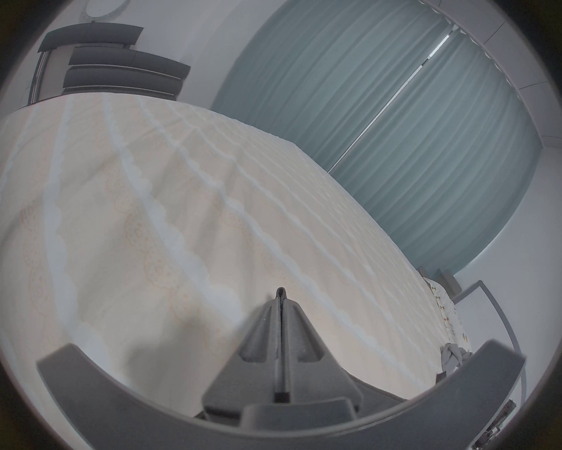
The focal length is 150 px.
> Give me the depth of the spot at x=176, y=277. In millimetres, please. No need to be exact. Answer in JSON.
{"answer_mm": 80}
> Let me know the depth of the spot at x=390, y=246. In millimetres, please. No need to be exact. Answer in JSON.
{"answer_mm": 657}
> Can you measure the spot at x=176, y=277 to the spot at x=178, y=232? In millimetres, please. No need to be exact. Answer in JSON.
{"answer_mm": 36}
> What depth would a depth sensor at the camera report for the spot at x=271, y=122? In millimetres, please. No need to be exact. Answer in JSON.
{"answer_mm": 1368}
